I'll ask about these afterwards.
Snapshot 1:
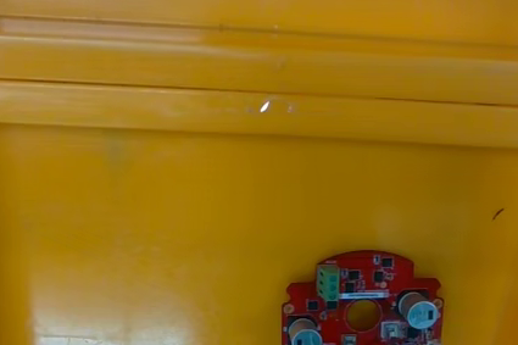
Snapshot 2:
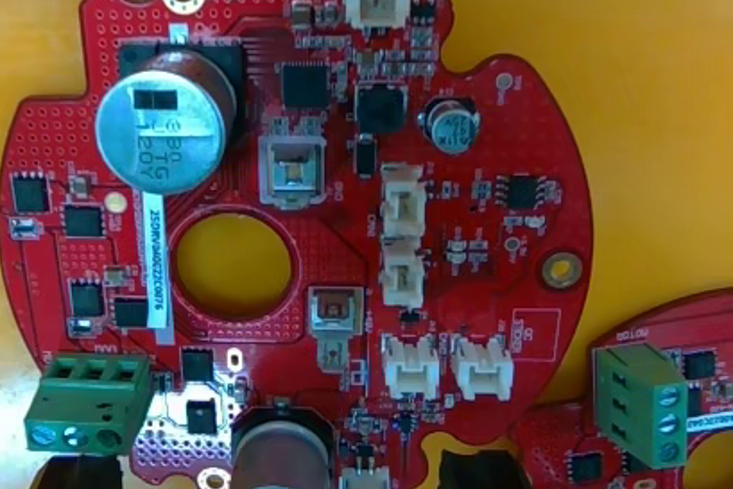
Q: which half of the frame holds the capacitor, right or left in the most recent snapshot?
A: Left.
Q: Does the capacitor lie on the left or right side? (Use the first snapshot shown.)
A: Right.
